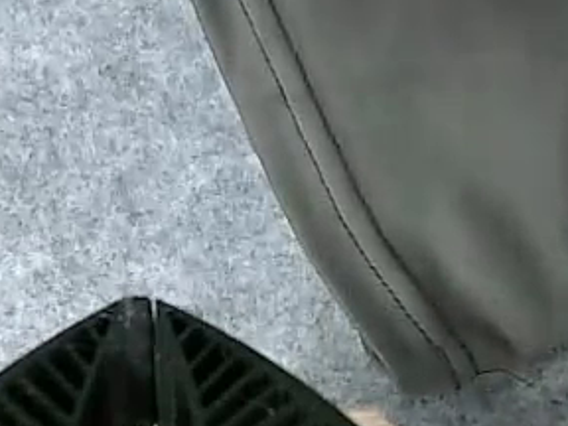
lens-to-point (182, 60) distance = 22.2 cm
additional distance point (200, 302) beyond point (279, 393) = 13.0 cm
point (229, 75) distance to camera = 22.2 cm
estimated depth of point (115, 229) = 23.3 cm
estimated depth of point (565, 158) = 22.9 cm
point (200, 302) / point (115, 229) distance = 3.0 cm
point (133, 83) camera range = 22.3 cm
